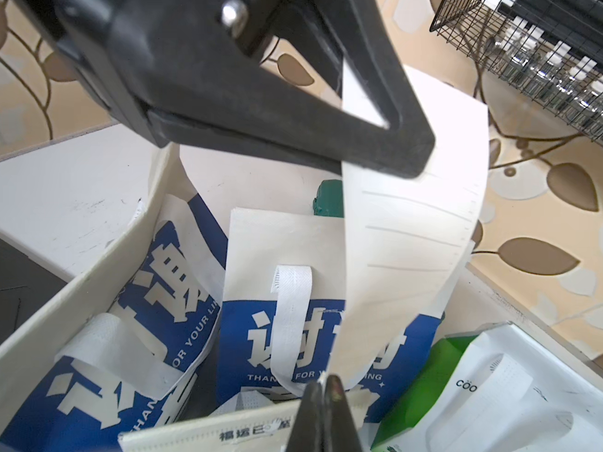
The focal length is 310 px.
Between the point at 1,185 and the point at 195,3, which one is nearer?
the point at 195,3

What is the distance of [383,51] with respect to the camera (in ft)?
0.272

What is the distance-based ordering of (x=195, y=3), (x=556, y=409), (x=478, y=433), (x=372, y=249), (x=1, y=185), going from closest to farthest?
(x=195, y=3), (x=372, y=249), (x=556, y=409), (x=478, y=433), (x=1, y=185)

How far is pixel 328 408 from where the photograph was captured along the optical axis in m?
0.082

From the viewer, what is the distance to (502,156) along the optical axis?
48.5 centimetres

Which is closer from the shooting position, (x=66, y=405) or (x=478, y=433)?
(x=66, y=405)

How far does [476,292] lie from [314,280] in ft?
1.381

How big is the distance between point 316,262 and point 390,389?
0.183 metres

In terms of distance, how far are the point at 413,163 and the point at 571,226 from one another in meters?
0.543

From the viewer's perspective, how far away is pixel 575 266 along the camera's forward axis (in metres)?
0.486

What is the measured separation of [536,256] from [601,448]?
357 millimetres

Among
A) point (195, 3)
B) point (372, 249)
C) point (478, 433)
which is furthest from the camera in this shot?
point (478, 433)

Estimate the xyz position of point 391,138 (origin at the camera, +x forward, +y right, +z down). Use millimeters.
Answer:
(86, 26, -23)

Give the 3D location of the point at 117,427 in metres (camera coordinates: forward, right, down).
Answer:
(0.240, -0.136, 0.140)

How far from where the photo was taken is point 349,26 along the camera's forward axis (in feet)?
0.273

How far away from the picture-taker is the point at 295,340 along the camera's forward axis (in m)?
0.295

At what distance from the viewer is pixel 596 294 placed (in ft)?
1.586

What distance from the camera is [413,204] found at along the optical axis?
0.098m

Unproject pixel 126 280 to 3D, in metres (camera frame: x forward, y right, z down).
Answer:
(0.242, -0.132, 0.038)

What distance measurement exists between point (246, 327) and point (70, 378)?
127 millimetres

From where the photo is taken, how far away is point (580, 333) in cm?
52.7

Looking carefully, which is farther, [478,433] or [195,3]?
[478,433]

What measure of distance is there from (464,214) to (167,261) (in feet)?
0.809
